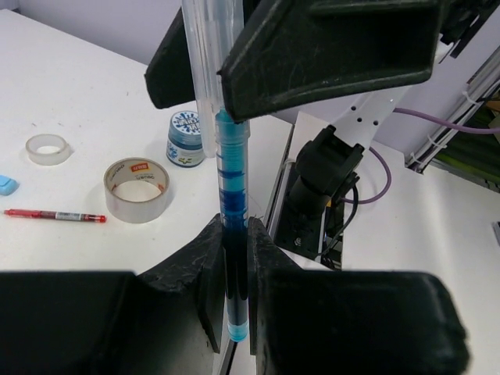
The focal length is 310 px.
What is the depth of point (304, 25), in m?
0.08
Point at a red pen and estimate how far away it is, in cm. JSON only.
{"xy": [68, 216], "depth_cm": 39.3}
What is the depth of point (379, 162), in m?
0.69
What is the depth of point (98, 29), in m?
0.70
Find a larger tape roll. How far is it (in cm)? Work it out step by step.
Position in the image: (134, 168)
Endpoints: (136, 158), (136, 223)
Size in the image = 223 − 158 = 65 px
True size ≈ 9.5 cm
Depth = focal length × true size / size in the image = 310 × 9.5 / 65 = 45.3 cm
